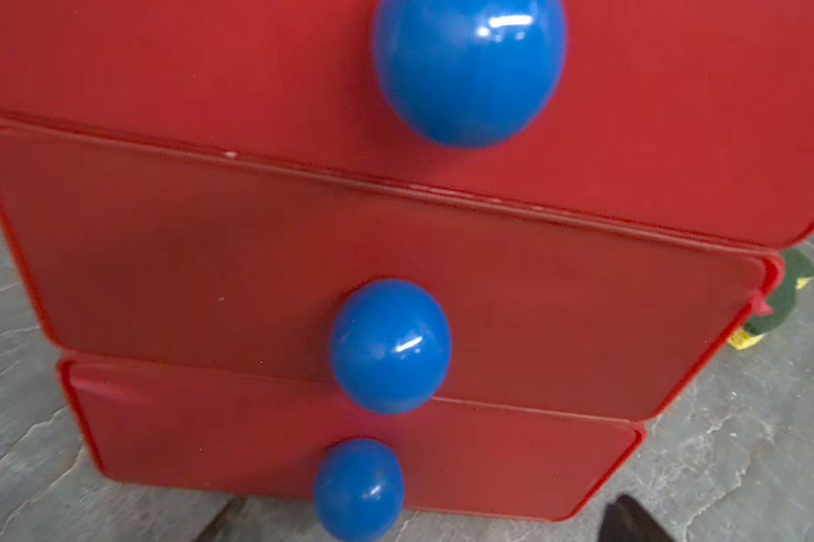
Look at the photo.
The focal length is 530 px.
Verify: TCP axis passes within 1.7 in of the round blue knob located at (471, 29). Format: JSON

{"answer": false}

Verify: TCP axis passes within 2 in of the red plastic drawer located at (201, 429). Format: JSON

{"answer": false}

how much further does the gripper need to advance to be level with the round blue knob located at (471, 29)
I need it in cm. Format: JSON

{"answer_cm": 1.4}

